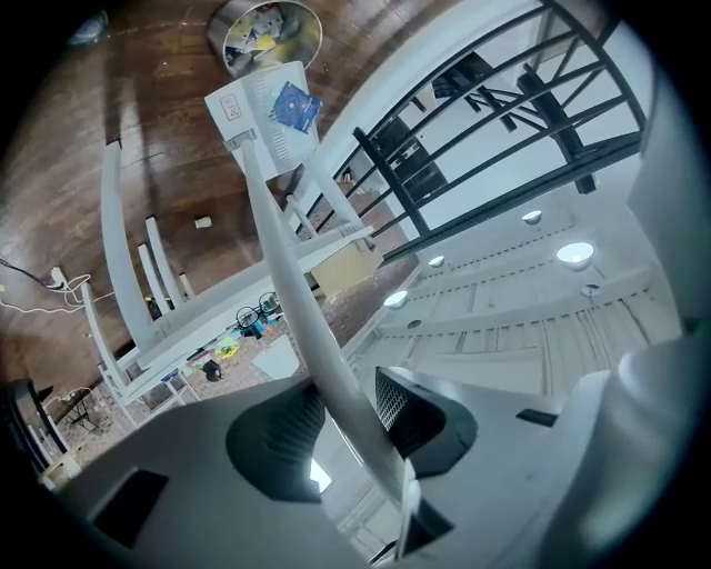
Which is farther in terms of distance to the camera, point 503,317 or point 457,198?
point 457,198

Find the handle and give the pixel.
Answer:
[292, 290]

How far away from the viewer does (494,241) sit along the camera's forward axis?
4.298 meters

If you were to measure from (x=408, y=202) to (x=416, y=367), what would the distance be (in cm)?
254.6

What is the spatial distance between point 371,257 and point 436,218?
5811 mm

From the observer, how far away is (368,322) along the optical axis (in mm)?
4815

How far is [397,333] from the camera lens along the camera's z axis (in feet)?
14.228

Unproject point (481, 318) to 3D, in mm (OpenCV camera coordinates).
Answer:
(2221, 629, 2503)

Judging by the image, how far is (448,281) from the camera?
464.5cm

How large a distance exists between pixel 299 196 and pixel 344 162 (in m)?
0.547

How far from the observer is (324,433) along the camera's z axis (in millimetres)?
2467

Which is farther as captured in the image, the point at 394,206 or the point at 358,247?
the point at 394,206

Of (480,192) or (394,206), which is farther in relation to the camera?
(394,206)

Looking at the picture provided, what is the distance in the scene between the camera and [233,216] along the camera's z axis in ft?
3.487

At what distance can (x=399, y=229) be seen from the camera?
6675 mm

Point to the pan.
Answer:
(261, 112)

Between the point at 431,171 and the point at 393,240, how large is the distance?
277.2cm

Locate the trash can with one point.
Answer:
[267, 27]

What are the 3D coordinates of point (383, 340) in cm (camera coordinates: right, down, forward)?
(83.5, 166.3, 461.9)

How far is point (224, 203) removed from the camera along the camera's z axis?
0.898 metres
